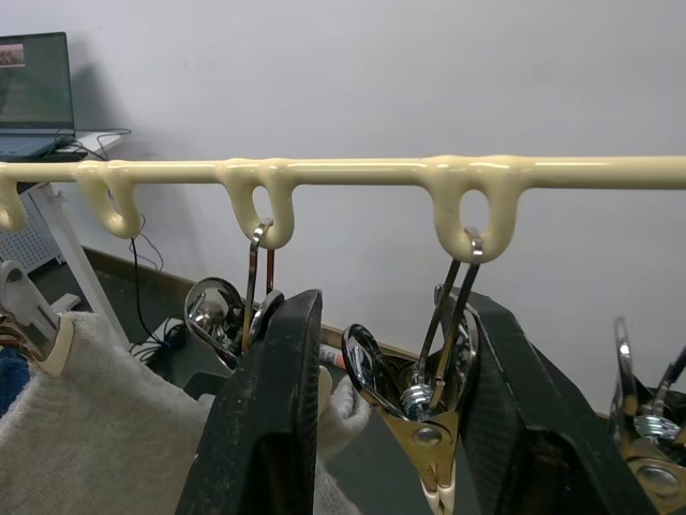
The point at (442,21) is how far from the camera?
a) 0.993 m
b) 1.592 m
c) 0.387 m
d) 0.620 m
d) 0.620 m
Does the camera see the point at (8,173) at a greater distance than the point at (62,349)?
a) Yes
b) No
b) No
Which has the larger distance to the camera, the point at (117,437) or the point at (298,390)?
a) the point at (117,437)
b) the point at (298,390)
a) the point at (117,437)
What's the depth to the point at (2,289)?
a) 0.116 m
b) 0.202 m
c) 0.351 m
a) 0.116 m
Tell me how far into the scene the point at (467,392) sits, measured from the camera.
a) 0.132 m
b) 0.029 m
c) 0.048 m
d) 0.079 m
d) 0.079 m
Please determine how far apart the point at (442,21) and the point at (298,390) are.
a) 1.403 m
b) 0.683 m
b) 0.683 m
